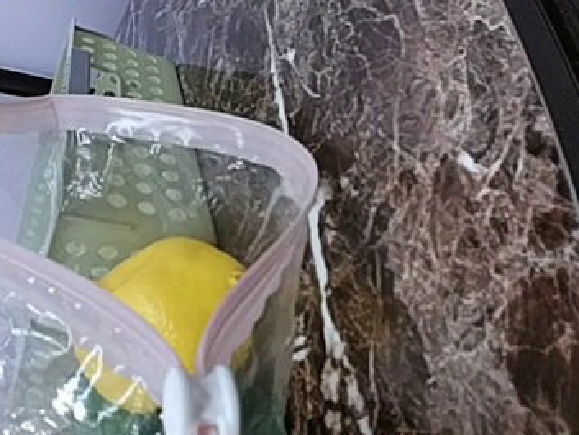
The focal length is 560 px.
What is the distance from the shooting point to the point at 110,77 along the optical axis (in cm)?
32.1

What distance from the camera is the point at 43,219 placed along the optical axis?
0.225 metres

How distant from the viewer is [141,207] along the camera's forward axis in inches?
9.82

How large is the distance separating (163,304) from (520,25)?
14.0cm

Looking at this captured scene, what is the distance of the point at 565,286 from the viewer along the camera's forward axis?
112mm

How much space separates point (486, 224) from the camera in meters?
0.135

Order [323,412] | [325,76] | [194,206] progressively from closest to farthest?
[323,412], [325,76], [194,206]

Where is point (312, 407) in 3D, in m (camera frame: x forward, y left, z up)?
(0.185, -0.009, -0.065)

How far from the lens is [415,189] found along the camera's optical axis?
160 mm

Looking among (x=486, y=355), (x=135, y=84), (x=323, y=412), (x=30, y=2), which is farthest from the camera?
(x=30, y=2)

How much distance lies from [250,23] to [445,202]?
0.182 meters

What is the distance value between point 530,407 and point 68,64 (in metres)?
0.297

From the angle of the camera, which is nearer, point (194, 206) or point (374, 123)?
point (374, 123)

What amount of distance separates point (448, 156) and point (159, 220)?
0.482ft

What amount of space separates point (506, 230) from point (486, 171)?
0.055ft

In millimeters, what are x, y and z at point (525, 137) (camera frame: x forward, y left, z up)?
(128, -57, 19)

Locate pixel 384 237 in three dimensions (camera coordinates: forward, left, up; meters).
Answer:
(0.169, -0.029, -0.006)

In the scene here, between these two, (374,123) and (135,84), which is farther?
(135,84)

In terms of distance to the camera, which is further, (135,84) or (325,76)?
(135,84)

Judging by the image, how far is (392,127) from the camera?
174 millimetres

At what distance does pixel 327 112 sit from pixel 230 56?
0.117m

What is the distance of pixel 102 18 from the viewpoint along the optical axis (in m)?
0.748

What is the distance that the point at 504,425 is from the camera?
4.64 inches
